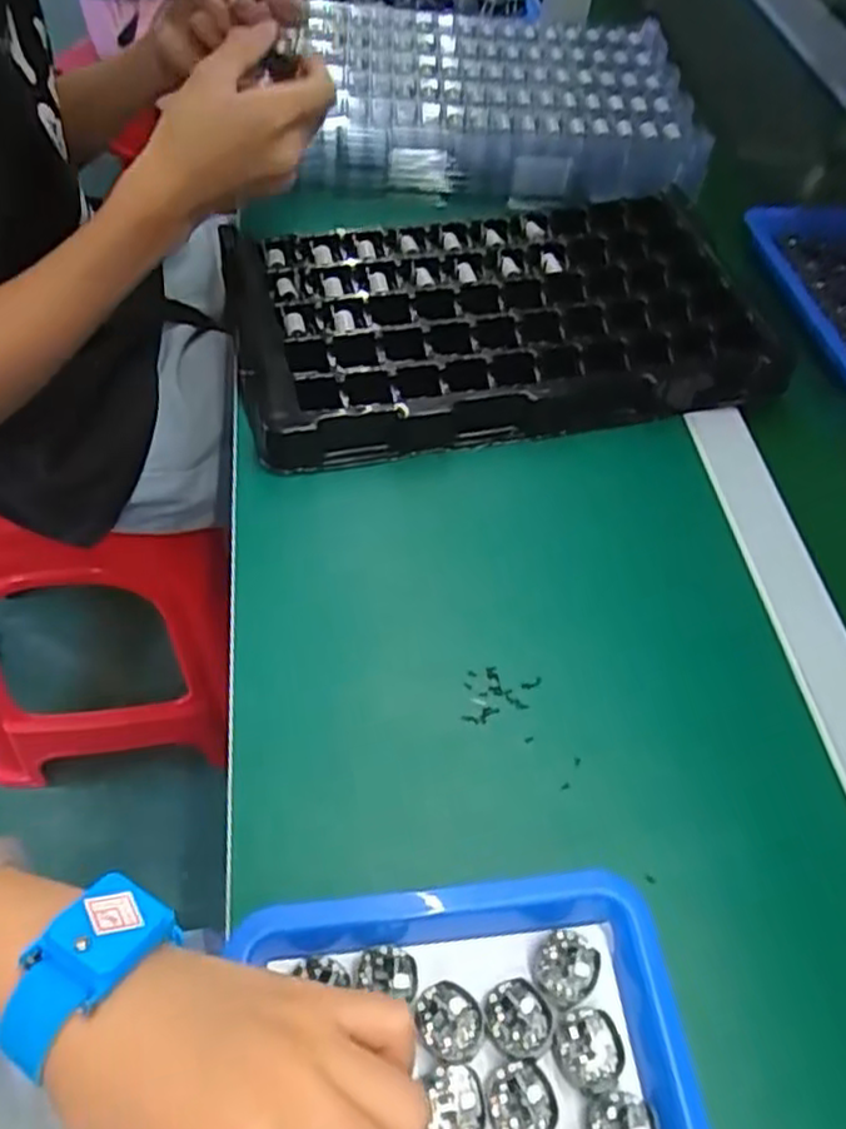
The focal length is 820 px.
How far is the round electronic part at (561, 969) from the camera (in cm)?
33.6
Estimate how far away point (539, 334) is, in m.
0.559
